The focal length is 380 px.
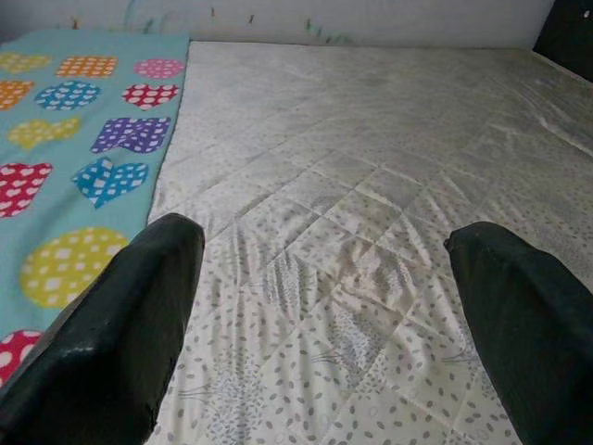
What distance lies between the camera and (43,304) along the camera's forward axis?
45.2 cm

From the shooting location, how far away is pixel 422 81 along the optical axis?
1.100 metres

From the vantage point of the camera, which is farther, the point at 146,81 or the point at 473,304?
the point at 146,81

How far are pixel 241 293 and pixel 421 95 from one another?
0.791 m

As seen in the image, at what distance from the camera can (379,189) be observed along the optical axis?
68.3cm

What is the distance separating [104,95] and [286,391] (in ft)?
2.576

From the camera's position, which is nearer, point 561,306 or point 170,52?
point 561,306

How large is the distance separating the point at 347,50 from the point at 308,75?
0.902ft

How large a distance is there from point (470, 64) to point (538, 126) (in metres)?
0.400

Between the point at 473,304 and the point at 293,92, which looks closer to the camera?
the point at 473,304

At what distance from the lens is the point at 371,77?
1086 millimetres

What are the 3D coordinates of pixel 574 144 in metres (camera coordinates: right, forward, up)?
(0.661, 0.893, 0.173)

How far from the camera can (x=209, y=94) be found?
3.030 feet

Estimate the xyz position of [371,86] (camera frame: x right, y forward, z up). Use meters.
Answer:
(0.203, 1.034, 0.359)

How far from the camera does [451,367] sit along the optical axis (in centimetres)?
43.8

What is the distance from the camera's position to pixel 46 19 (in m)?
1.127

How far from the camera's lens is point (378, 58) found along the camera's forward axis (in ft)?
3.981

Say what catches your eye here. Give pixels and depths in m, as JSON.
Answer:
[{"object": "blanket", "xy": [74, 120], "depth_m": 0.771}]
